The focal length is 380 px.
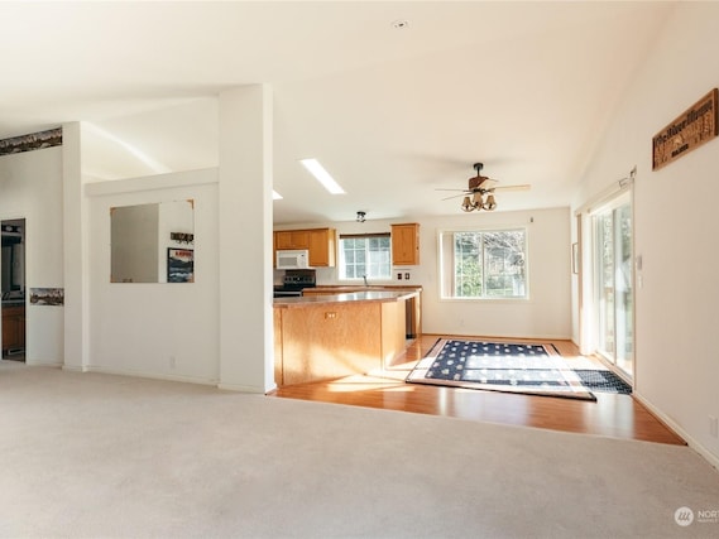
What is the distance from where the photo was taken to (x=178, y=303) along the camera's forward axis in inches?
155

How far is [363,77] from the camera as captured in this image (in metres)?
3.50

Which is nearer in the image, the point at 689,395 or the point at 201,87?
the point at 689,395

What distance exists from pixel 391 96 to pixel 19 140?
4.71 meters

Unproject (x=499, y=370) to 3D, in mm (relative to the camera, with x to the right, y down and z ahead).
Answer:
(1647, 1184, 4397)

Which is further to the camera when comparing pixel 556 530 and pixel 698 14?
pixel 698 14

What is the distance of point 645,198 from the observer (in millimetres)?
3089

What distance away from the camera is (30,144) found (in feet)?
15.5

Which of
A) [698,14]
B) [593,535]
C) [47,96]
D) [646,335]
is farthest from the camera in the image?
[47,96]

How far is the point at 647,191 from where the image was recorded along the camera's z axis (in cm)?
305

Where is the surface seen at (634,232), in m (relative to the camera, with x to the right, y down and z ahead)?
(2.41, -0.32, 3.27)

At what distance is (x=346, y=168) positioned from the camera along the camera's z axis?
5354 mm

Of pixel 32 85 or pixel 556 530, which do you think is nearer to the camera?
pixel 556 530

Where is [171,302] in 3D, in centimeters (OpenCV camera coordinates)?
(-197, 34, 398)

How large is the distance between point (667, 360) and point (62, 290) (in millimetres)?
6116

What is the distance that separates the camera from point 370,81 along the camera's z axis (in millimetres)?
3542

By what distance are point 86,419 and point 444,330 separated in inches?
220

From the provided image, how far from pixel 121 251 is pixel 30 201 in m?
1.62

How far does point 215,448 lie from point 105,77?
3.28 meters

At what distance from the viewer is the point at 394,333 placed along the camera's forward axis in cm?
519

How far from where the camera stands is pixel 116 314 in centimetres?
426

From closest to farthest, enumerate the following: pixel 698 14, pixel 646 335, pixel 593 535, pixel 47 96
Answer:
1. pixel 593 535
2. pixel 698 14
3. pixel 646 335
4. pixel 47 96

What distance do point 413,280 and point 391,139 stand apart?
3.39m
